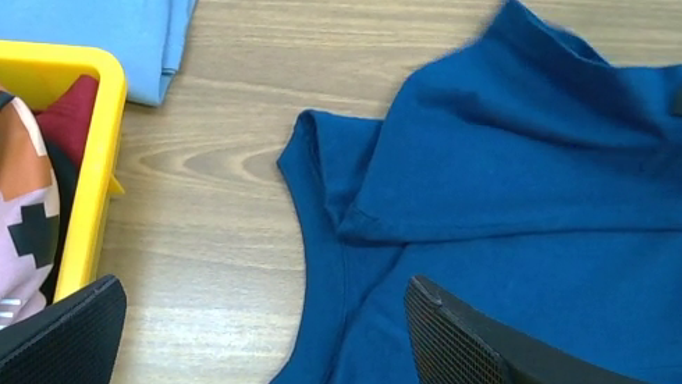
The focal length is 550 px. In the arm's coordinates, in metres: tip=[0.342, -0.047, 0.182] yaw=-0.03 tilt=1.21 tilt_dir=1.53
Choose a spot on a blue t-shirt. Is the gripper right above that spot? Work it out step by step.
Blue t-shirt: pixel (529, 176)
Where the gripper would land: (259, 352)
Offset right in the picture: about 0.164 m
Offset up in the picture: about 0.105 m
Picture right, in the arm's axes = (cos(yaw), sin(yaw)) = (cos(-0.03), sin(-0.03)) = (1.000, -0.030)
Picture up, in the arm's axes = (-sin(yaw), cos(yaw)) = (0.030, 1.000)
Move = offset right * picture right + offset up * picture up = 0.164 * (1.000, -0.030) + 0.105 * (0.030, 1.000) = (0.167, 0.100) m
Target = tip + move = (0.342, -0.047) + (0.167, 0.100) = (0.509, 0.053) m
Distance to move = sqrt(0.167^2 + 0.100^2) = 0.195 m
Lined up (within 0.02 m)? 0.195 >= 0.02, so no
